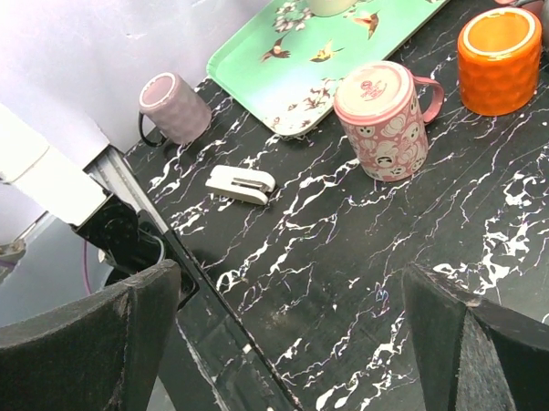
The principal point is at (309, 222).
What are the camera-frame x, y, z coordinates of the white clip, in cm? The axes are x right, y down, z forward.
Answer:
(-9.4, -5.4, 55.5)
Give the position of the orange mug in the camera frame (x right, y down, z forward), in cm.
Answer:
(20.0, -18.9, 41.6)
